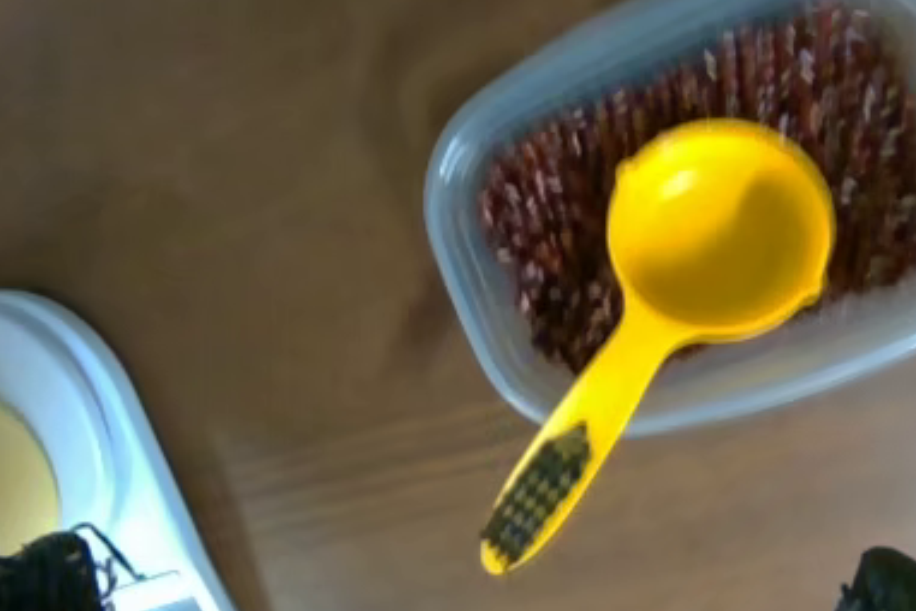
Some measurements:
Operator: Before grasping the small yellow plastic scoop, should you move the gripper right?
1) No
2) Yes
Robot: 2
Operator: From the tips of the fingers, how far forward along the approach axis is the scale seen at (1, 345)?
1) 243mm
2) 435mm
3) 136mm
4) 778mm
Robot: 1
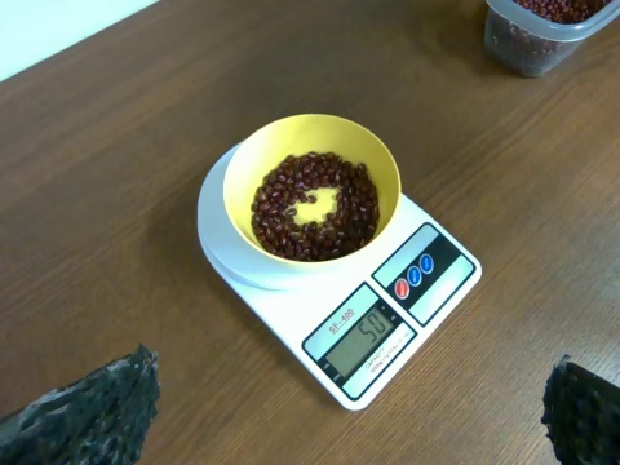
Operator: Before grasping the pale yellow round bowl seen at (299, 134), should you move the gripper right?
1) Yes
2) No
Robot: 2
Operator: From the tips of the fingers, how far forward along the approach axis is the scale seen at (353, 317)?
1) 181mm
2) 362mm
3) 256mm
Robot: 1
